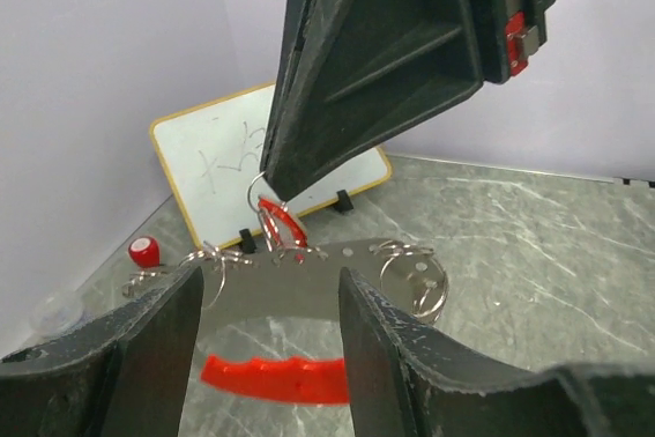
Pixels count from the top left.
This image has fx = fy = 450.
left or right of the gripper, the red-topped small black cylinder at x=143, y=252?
left
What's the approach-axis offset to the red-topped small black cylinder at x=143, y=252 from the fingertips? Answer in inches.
9.3
